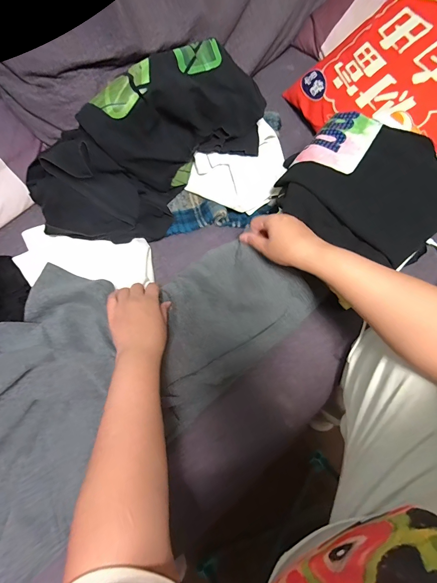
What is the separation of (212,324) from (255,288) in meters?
0.101

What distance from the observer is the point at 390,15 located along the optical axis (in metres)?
0.574

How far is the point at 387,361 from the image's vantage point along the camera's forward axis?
417 mm

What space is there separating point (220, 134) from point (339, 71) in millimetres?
290

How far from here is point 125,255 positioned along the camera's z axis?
55.0cm

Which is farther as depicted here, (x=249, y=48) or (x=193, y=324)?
(x=249, y=48)

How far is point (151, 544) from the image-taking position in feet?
0.817

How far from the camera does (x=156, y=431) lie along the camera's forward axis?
12.86 inches

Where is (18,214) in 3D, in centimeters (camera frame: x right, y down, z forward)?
(-37.2, -14.2, 55.6)

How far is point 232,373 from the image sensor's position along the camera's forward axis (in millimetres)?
505

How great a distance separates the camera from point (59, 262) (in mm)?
537

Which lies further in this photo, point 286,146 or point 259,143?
point 286,146

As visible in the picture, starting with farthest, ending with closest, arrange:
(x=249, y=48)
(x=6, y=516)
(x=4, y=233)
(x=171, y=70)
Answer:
(x=249, y=48), (x=4, y=233), (x=171, y=70), (x=6, y=516)

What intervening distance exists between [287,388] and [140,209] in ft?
1.384

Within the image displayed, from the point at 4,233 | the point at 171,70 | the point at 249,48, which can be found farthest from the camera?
the point at 249,48

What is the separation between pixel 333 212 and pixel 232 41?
0.475 meters

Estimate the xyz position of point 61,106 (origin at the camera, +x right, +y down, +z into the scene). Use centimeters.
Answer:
(-27.9, -32.8, 53.1)

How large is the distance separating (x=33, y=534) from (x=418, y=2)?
1075mm

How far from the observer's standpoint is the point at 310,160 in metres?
0.493

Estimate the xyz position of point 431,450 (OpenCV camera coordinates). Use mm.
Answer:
(258, 192, 361)

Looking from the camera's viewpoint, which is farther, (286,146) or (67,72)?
(286,146)

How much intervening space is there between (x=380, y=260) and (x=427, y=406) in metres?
0.205

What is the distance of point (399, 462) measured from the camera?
37.9cm
